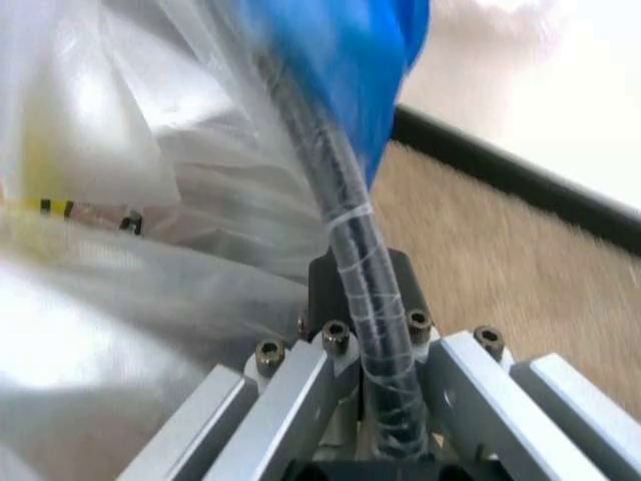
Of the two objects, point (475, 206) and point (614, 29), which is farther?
point (475, 206)

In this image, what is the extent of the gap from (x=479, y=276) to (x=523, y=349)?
0.083 meters

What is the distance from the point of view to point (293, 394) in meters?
0.071

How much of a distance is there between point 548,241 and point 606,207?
0.226ft

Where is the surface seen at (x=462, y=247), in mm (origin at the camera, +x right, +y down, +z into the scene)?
(199, 4, 445)

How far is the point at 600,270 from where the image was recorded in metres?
0.425

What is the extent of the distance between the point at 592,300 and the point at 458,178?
20.4 cm

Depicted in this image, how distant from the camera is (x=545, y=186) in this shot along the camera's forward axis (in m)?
0.434

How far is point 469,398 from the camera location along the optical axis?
73mm

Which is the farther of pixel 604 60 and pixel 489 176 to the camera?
pixel 489 176

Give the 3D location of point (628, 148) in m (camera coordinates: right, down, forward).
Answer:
(0.347, -0.079, 0.359)

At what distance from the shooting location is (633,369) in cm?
37.9

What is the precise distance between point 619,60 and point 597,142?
0.247 ft

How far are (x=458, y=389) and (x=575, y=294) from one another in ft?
1.486

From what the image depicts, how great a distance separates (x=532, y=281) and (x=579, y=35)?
220mm

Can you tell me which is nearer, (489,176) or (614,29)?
(614,29)

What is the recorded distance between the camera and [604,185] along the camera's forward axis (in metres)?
0.395

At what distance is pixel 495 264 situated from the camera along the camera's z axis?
1.426ft

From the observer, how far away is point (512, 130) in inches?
16.23

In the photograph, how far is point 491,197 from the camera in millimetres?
469

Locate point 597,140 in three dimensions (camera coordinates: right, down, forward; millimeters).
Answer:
(323, -89, 370)
